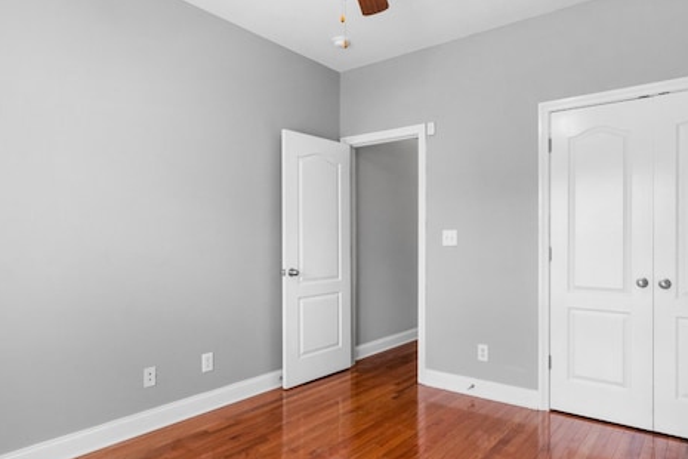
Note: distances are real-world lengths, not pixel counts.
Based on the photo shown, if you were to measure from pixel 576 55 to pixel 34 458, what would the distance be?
4034 millimetres

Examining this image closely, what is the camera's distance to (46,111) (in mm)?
2591

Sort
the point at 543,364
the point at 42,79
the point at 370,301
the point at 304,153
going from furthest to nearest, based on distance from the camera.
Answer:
1. the point at 370,301
2. the point at 304,153
3. the point at 543,364
4. the point at 42,79

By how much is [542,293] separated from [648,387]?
33.2 inches

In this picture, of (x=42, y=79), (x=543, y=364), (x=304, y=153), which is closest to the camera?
(x=42, y=79)

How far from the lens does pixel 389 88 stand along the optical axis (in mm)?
4041

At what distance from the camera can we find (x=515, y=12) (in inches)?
126

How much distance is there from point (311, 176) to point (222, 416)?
6.45ft

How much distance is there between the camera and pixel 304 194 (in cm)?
384

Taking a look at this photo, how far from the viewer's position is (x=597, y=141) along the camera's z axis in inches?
115

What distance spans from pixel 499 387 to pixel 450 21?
274 centimetres

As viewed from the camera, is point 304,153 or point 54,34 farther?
point 304,153

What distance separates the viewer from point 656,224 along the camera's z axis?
106 inches

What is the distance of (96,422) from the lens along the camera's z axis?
273 centimetres

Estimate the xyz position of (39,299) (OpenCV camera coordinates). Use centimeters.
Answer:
(-161, 38, 252)

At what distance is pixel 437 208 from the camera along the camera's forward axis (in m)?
3.70

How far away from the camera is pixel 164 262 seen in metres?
3.07

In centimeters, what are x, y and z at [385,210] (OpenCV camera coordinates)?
(46, -20, 495)

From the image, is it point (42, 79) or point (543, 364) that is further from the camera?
point (543, 364)

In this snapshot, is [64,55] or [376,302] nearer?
[64,55]

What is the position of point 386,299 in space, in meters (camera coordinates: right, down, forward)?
(0.48, 0.77, 4.90)

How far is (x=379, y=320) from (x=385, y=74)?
8.03ft

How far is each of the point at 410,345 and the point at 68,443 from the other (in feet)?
10.9
